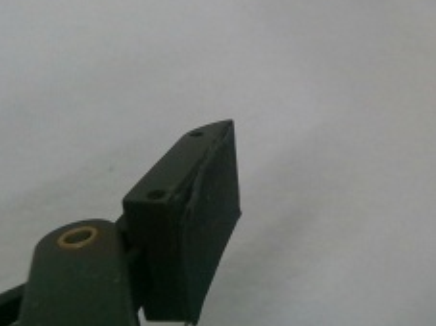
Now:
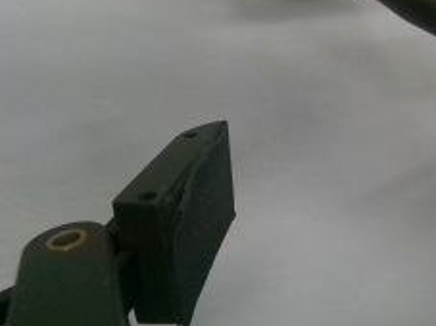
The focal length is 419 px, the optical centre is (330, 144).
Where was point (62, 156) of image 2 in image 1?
[64, 74]
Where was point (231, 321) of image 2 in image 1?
[256, 192]
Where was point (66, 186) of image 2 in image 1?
[74, 98]
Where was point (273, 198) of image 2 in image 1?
[275, 87]
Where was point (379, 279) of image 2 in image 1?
[395, 145]
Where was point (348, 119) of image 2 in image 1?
[335, 12]
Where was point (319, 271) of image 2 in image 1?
[334, 143]
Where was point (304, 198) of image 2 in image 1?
[305, 84]
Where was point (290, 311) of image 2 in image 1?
[313, 179]
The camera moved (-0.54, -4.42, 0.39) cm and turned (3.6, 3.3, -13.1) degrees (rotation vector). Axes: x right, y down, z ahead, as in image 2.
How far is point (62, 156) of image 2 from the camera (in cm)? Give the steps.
Same point in image 1: (64, 74)
Lens distortion: small
With the camera's turn undone = (64, 74) rotated by (-3.6, -3.3, 13.1) degrees = (54, 36)
Disparity in y = 36 - 156 = -120 px
Pixels from centre = 36 - 144 = -108 px
Depth = (focal length * move down - pixels from centre * move ahead) / disparity = (419 * (-4.42) - (-108) * 0.39) / (-120) = (-1851.98 - (-42.12)) / (-120) = -1809.86 / (-120) = 15.1 cm
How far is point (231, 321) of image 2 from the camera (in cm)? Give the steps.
Same point in image 1: (256, 192)
Lens distortion: small
With the camera's turn undone = (256, 192) rotated by (-3.6, -3.3, 13.1) degrees = (218, 198)
Disparity in y = 198 - 321 = -123 px
Pixels from centre = 198 - 144 = 54 px
Depth = (focal length * move down - pixels from centre * move ahead) / disparity = (419 * (-4.42) - 54 * 0.39) / (-123) = (-1851.98 - 21.06) / (-123) = -1873.04 / (-123) = 15.2 cm
